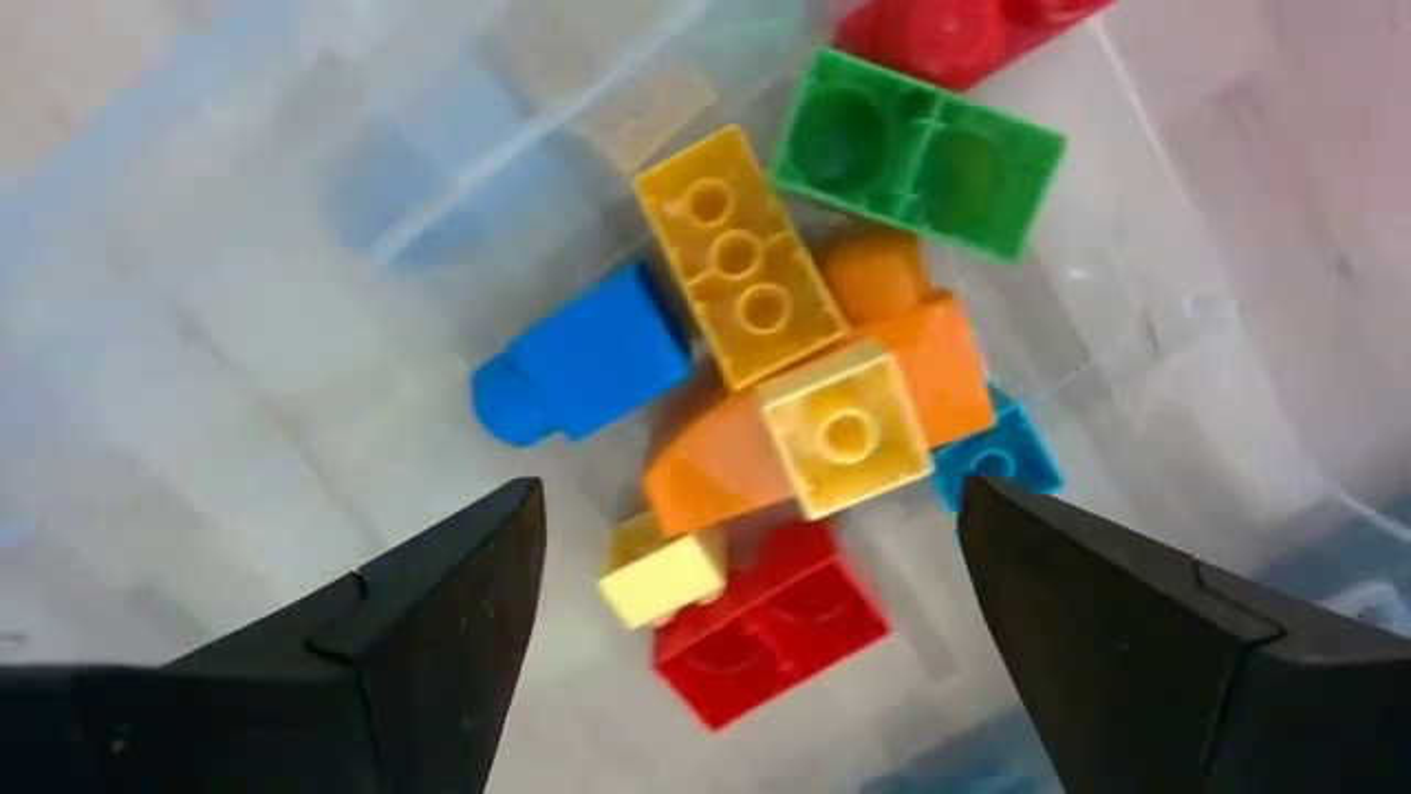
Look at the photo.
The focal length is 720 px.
- After an up-down flip of the picture, where would the blue brick at pixel (600, 356) sit relative to the green brick at pixel (909, 155): right or left?
= left
- Drawing a vertical line through the green brick at pixel (909, 155), how many of the blue brick at pixel (600, 356) and the green brick at pixel (909, 155) lie strictly to its left in the picture: none or one?
= one
- In pixel coordinates with the origin at the top-left and y increasing downward, which has the smaller y value: the green brick at pixel (909, 155) or the blue brick at pixel (600, 356)?
= the green brick
